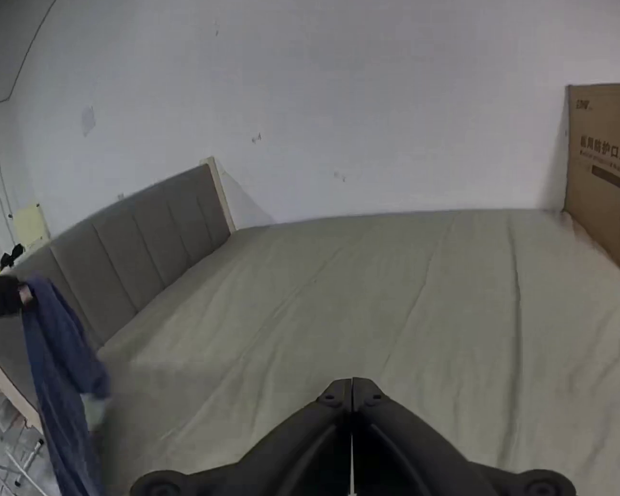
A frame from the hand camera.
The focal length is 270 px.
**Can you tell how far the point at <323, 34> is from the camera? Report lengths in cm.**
Around 82.5 cm

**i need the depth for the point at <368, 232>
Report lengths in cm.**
Around 91.6 cm

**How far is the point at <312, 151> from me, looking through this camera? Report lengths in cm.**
Around 106.2 cm

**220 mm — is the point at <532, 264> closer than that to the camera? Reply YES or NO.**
NO

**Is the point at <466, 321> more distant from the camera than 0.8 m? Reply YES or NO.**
NO

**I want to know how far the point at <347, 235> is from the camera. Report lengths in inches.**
Around 36.6 in

